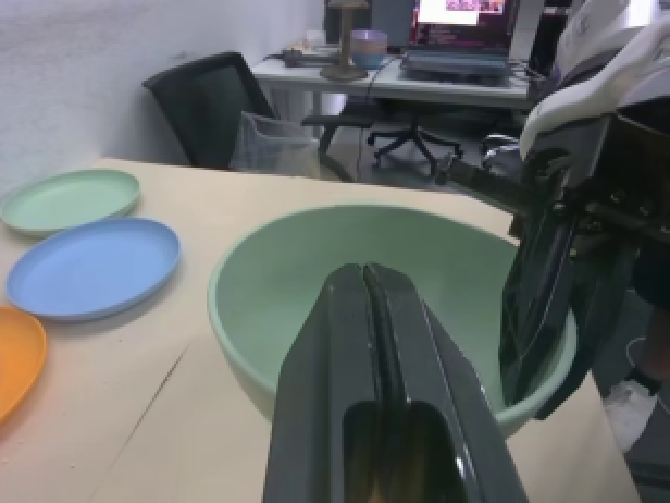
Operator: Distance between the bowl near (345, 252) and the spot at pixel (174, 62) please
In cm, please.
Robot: 94.4 cm
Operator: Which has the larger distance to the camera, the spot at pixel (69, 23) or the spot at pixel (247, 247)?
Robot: the spot at pixel (69, 23)
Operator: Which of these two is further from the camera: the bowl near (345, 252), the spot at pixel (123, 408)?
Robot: the spot at pixel (123, 408)
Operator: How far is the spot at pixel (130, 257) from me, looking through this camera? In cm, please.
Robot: 53.7 cm
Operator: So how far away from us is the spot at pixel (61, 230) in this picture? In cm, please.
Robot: 58.0 cm
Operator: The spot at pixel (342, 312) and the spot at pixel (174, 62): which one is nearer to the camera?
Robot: the spot at pixel (342, 312)
